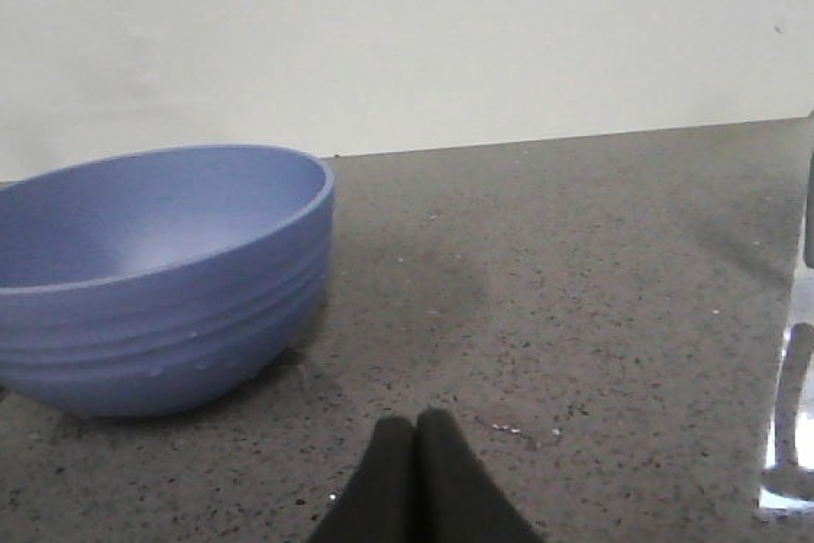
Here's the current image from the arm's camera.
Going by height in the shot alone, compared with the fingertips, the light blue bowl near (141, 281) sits higher.
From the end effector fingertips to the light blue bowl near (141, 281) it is 11.6 cm.
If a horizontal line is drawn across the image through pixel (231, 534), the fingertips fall above it.
